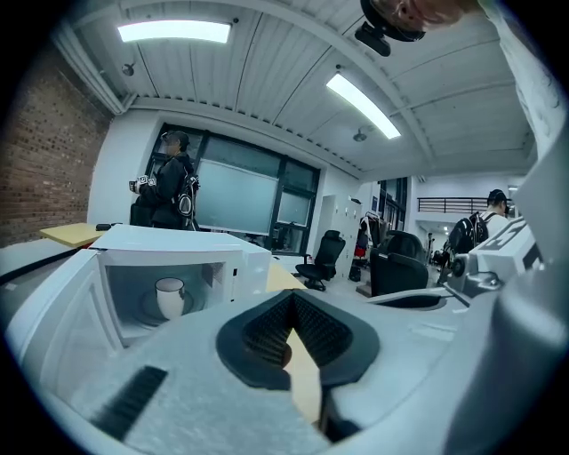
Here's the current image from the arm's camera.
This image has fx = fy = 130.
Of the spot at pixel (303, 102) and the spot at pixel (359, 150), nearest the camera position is the spot at pixel (303, 102).
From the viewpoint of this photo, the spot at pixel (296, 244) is 3.15 m away.
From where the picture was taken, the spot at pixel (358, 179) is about 3.34 m away.
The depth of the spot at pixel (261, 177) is 2.65 m.
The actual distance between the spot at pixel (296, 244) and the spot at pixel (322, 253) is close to 0.97 m.
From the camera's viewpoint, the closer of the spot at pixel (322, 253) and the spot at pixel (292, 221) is the spot at pixel (322, 253).
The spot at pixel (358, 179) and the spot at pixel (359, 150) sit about 1.10 m from each other.
